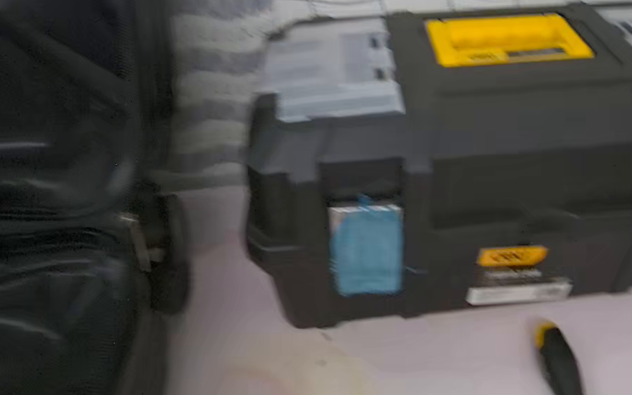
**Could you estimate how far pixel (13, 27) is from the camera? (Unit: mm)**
389

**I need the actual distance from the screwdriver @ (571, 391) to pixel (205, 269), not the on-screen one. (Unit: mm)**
326

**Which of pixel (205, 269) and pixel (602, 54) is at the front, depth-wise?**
pixel (602, 54)

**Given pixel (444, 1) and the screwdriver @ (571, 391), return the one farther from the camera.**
pixel (444, 1)

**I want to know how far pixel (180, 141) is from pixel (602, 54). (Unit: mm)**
430

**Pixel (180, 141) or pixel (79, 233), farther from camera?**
pixel (180, 141)

